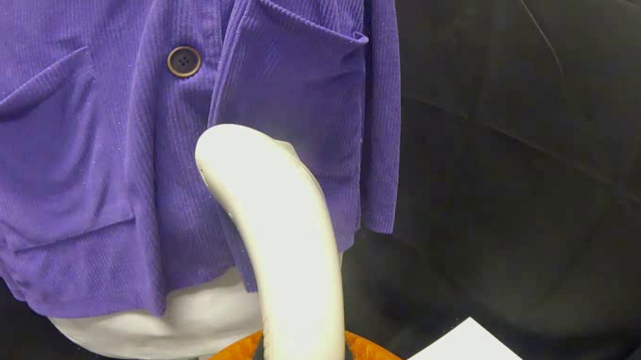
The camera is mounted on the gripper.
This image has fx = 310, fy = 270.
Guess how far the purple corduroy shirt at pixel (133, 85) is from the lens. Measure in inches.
It's 6.1 in away.
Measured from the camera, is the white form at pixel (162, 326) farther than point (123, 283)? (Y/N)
Y.
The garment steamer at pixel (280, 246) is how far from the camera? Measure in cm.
Maybe 11.8 cm.
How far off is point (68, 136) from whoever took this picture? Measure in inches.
6.0 in or so.
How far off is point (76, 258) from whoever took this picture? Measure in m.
About 0.172 m.
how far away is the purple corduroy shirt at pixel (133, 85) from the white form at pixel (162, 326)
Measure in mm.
They're about 230 mm apart.
